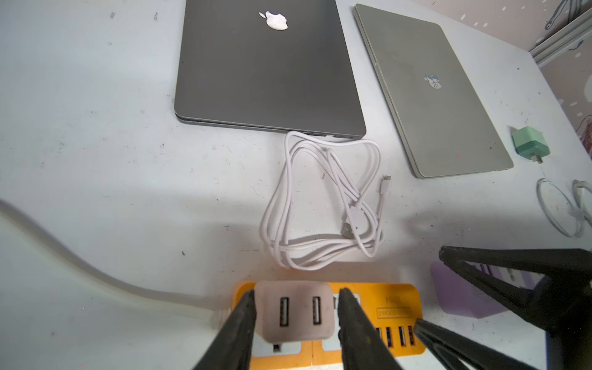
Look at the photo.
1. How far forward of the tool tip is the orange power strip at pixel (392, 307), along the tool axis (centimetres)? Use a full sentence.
The approach-axis offset between the TCP and the orange power strip at pixel (392, 307) is 4.5 cm.
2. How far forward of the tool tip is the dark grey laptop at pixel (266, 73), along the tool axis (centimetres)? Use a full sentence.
The approach-axis offset between the TCP and the dark grey laptop at pixel (266, 73) is 20.0 cm.
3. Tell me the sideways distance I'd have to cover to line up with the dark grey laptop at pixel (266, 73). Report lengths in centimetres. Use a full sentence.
The lateral move that lines the hand up with the dark grey laptop at pixel (266, 73) is 3.2 cm to the left.
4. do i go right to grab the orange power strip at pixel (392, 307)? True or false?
true
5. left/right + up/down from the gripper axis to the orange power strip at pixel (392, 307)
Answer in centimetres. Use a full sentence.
The in-plane displacement from the gripper axis to the orange power strip at pixel (392, 307) amounts to 8.0 cm to the right and 7.5 cm down.
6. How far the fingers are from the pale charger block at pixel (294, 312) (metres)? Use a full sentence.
The gap from the gripper tips to the pale charger block at pixel (294, 312) is around 0.007 m.
